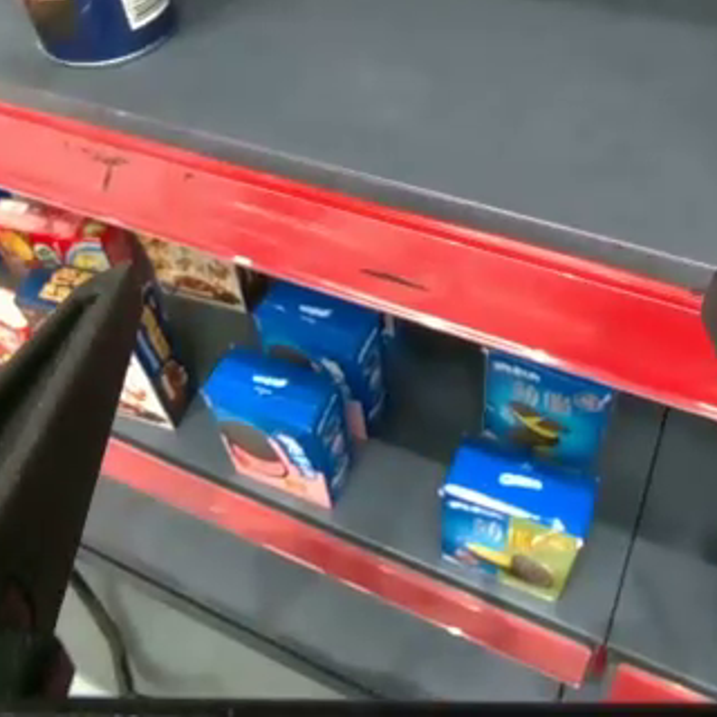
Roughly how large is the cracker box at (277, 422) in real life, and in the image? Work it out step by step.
Real size ≈ 12.1 cm
Edges: (205, 394), (349, 451)
Apparent size = √((349 − 205)² + (451 − 394)²) = 155 px
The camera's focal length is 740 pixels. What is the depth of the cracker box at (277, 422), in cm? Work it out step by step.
Depth = focal length × real size ÷ apparent size = 740 × 12.1 ÷ 155 = 57.8 cm
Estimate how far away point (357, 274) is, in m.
0.28
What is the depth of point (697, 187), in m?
0.26
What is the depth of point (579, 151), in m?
0.27
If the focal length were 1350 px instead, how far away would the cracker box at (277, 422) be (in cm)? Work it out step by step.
Depth = focal length × real size ÷ apparent size = 1350 × 12.1 ÷ 155 = 105.4 cm
